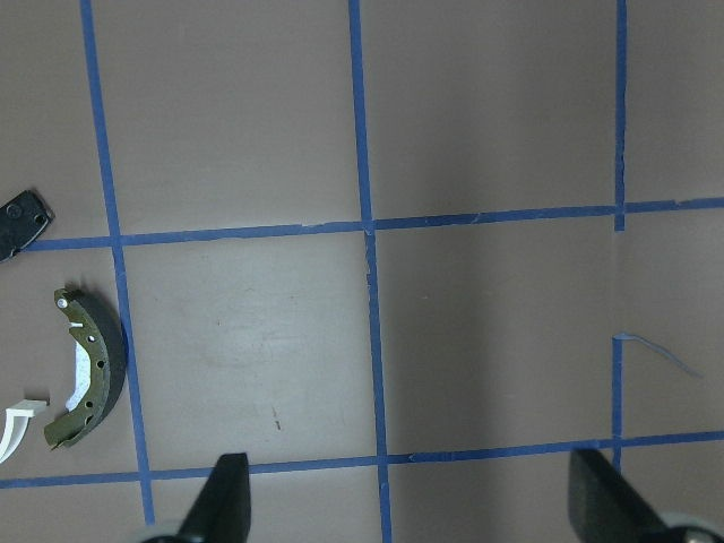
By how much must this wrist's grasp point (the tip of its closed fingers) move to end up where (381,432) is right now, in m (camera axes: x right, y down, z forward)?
(0.004, 0.102, 0.364)

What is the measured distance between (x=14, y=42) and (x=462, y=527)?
630 millimetres

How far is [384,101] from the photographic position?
0.48 m

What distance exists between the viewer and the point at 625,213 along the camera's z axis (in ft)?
1.64

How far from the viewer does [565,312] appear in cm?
51.2

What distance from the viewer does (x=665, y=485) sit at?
541 mm

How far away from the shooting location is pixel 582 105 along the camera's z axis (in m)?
0.48

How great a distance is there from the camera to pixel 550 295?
1.671ft

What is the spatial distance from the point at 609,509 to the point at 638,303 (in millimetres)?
447

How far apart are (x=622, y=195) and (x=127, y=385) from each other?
51.1 centimetres

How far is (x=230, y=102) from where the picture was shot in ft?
1.56

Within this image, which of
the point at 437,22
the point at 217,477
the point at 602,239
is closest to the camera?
the point at 217,477

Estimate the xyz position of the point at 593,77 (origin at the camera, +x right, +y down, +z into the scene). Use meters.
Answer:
(0.210, -0.181, 0.482)

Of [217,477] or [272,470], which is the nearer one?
[217,477]

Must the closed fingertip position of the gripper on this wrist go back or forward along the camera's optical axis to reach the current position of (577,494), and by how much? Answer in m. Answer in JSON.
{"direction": "back", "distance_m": 0.021}

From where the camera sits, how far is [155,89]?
0.47 m

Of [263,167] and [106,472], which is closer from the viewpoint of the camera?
[263,167]

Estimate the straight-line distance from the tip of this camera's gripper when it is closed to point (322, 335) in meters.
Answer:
0.35

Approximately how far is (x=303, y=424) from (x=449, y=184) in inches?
10.79

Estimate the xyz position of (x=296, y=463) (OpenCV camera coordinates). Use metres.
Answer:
(-0.068, 0.191, 0.527)

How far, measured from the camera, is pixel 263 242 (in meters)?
0.50

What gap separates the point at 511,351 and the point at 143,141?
0.40 m

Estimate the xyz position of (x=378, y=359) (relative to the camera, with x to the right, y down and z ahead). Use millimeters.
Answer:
(13, 84, 514)

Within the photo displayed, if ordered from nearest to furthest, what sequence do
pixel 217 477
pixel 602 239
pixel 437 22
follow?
pixel 217 477, pixel 437 22, pixel 602 239

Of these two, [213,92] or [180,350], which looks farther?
[180,350]

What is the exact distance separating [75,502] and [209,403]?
17.5cm

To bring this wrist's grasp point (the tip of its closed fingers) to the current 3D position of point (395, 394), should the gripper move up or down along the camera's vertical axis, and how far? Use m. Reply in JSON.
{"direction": "down", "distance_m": 0.062}
